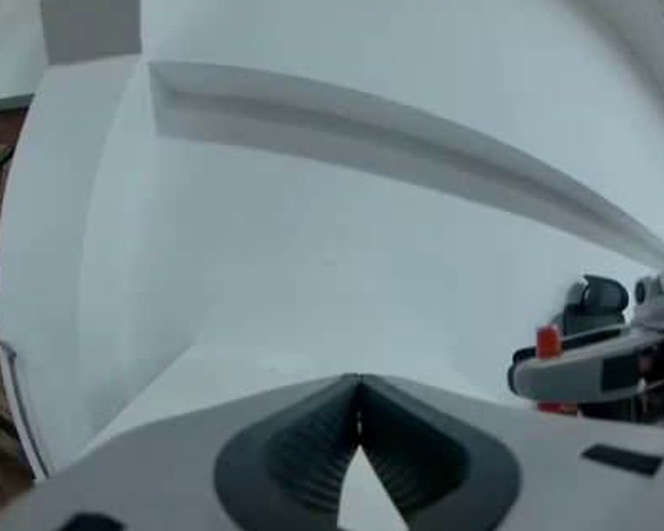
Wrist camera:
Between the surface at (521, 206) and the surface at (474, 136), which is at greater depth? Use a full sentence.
Comparing how far the surface at (521, 206) and the surface at (474, 136) are from the camera, the farther is the surface at (521, 206).
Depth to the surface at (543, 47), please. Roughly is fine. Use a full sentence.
From the lens, the surface at (543, 47) is about 607 mm away.
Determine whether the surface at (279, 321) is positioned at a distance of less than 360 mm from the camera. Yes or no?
no
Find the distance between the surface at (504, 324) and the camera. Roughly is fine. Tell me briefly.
The scene depth at the surface at (504, 324) is 807 mm.
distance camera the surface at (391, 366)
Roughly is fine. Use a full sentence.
Looking through the camera, the surface at (391, 366) is about 732 mm away.
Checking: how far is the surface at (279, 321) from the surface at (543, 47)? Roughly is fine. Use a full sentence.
The 3D distance between the surface at (279, 321) and the surface at (543, 47) comes to 1465 mm.
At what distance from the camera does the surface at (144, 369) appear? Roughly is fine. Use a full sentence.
Along the camera's viewing axis, the surface at (144, 369) is 664 mm out.
